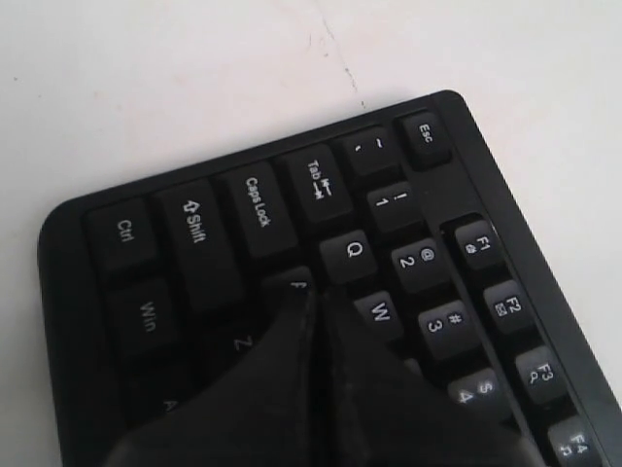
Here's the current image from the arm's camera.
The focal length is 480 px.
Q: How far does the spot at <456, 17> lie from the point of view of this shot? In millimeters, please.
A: about 197 mm
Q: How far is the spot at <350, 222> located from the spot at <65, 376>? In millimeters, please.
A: about 86 mm
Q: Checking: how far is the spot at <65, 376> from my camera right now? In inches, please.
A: about 4.9 in
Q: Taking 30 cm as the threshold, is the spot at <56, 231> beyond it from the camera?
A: no
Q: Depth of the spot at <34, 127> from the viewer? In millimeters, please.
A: about 161 mm
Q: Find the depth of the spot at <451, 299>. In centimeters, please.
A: about 13.7 cm
